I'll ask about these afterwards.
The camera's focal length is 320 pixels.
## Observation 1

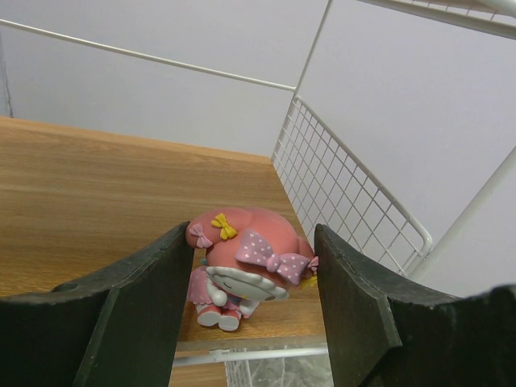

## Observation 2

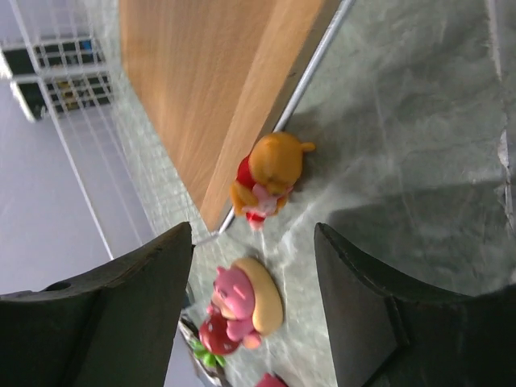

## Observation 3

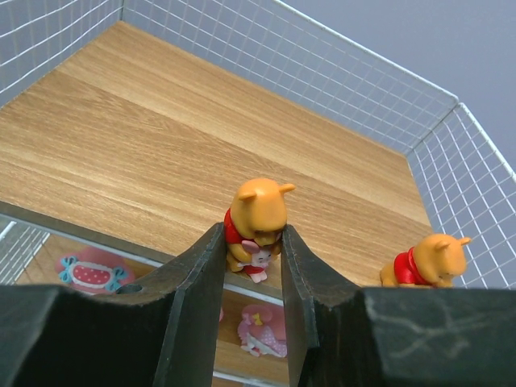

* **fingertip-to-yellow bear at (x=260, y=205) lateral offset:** 4 mm right.
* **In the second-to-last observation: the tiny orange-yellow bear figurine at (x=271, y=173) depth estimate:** 138 mm.
